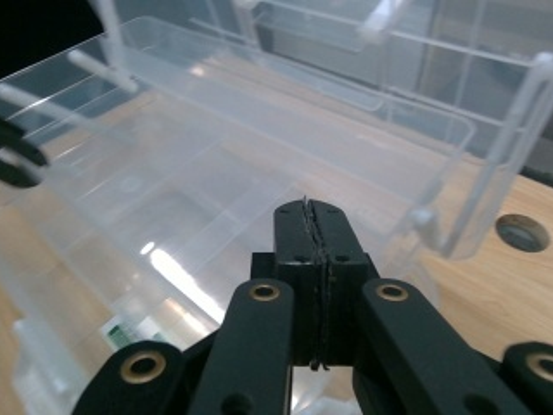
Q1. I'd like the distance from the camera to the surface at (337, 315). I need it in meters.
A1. 0.08

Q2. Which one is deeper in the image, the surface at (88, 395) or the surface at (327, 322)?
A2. surface at (327, 322)

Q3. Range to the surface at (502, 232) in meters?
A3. 0.38

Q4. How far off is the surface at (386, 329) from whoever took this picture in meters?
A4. 0.06

